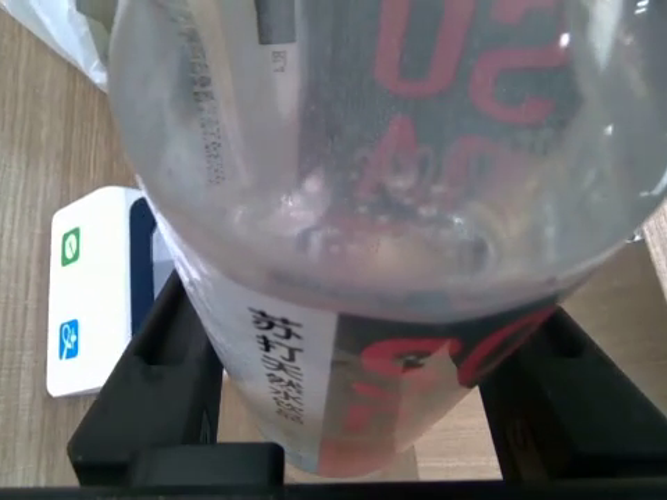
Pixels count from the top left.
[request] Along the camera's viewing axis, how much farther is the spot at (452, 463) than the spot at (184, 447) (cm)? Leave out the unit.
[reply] 34.5
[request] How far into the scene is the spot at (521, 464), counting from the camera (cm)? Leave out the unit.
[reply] 8.3
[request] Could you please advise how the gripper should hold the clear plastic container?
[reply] Grip it gently but firmly around its sides and keep it upright, so that the thin plastic isn't crushed.
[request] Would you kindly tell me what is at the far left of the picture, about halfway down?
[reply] A white, rounded box-shaped object with green and blue icons
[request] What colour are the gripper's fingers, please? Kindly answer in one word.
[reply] Black
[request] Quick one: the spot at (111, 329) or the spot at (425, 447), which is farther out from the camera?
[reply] spot at (425, 447)
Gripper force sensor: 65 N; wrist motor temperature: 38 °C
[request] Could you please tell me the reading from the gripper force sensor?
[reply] The gripper force sensor reads 65 N.
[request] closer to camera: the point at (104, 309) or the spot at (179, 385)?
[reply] spot at (179, 385)
